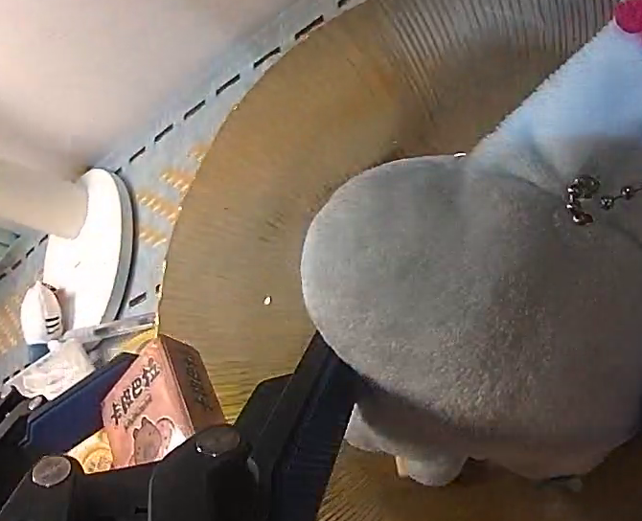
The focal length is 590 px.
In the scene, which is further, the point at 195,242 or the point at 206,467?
the point at 195,242

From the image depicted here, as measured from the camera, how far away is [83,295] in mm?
494

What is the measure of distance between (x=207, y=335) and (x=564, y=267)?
23.5cm

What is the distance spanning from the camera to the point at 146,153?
50.2cm

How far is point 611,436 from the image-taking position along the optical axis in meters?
0.089

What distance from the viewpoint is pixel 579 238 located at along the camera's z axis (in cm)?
8.1

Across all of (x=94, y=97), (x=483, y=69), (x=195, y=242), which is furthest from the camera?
(x=94, y=97)

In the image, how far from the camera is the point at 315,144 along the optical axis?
0.312 meters

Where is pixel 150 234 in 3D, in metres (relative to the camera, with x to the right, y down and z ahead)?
(-0.140, -0.017, 0.471)

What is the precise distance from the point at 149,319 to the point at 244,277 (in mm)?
170

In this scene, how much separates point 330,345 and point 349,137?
8.82 inches

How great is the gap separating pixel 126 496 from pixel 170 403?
6.9cm

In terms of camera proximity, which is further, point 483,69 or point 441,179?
point 483,69

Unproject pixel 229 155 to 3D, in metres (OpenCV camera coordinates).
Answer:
(-0.050, -0.053, 0.308)

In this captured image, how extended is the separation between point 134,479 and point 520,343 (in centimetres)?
6.3

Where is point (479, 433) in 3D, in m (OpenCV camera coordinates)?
(0.024, 0.028, 0.090)

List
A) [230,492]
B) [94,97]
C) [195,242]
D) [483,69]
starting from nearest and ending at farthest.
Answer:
[230,492] < [483,69] < [195,242] < [94,97]

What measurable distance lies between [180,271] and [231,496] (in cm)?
23.2

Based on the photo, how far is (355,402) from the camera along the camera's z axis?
0.106m

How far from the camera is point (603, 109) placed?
75 millimetres

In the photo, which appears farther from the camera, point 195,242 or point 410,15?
point 195,242

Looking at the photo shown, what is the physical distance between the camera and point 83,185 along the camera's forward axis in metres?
0.538

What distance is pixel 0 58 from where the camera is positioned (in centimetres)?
41.3
